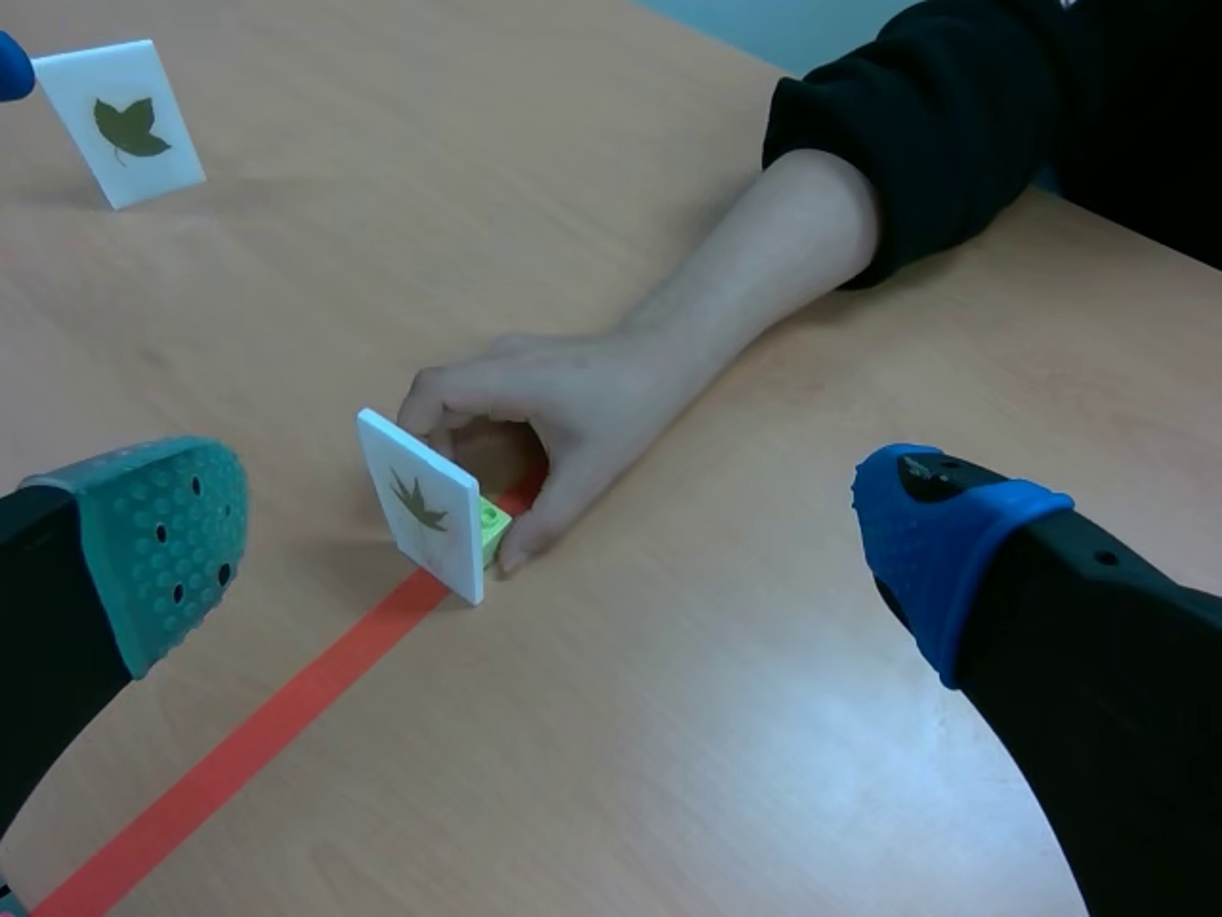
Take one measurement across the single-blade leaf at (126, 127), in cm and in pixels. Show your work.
Physical span ≈ 3.1 cm
Edge pixels: (104, 136), (154, 116)
Span in pixels = sqrt((154 - 104)^2 + (136 - 116)^2) = 54 px
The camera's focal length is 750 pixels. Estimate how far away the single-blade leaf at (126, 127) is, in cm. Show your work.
Depth = focal length * physical span / span in pixels = 750 * 3.1 / 54 = 43.1 cm
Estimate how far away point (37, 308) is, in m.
0.434
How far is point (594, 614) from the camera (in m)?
0.350
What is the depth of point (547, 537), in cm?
35.5
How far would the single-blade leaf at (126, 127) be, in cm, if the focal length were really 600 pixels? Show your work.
Depth = focal length * physical span / span in pixels = 600 * 3.1 / 54 = 34.4 cm
